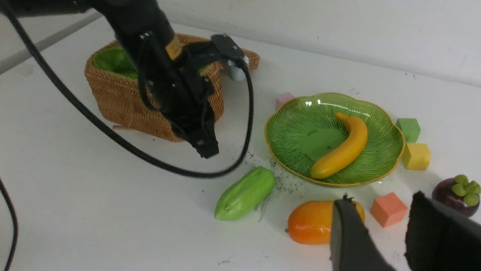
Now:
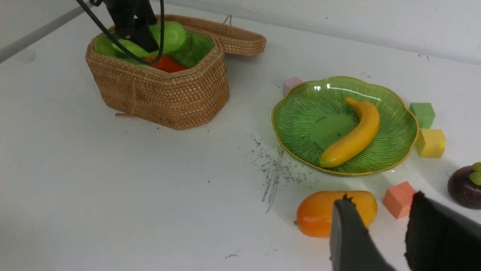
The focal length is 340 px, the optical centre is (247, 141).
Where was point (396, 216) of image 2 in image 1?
[383, 225]
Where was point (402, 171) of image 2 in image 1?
[388, 183]
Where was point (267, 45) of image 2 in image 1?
[261, 62]
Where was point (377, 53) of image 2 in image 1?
[365, 71]
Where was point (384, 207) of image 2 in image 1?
[372, 217]
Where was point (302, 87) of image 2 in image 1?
[294, 102]
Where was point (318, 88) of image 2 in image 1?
[310, 103]
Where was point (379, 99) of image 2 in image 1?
[368, 114]
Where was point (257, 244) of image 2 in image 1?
[250, 252]
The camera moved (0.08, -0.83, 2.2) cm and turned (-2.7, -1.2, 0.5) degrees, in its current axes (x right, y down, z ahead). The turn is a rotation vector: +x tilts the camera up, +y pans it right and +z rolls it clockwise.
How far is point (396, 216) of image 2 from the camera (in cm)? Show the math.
In image 1: (383, 225)
Lens distortion: small
Corrected for the turn = (383, 225) rotated by (2.7, 1.2, -0.5) degrees = (391, 208)
Shift in y = 208 - 216 = -8 px, too small to triangulate
Depth by eye ≈ 50.7 cm
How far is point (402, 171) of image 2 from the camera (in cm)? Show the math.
In image 1: (388, 183)
Lens distortion: small
Corrected for the turn = (388, 183) rotated by (2.7, 1.2, -0.5) degrees = (396, 166)
Shift in x = 396 - 402 = -6 px, too small to triangulate
Depth by eye ≈ 56.9 cm
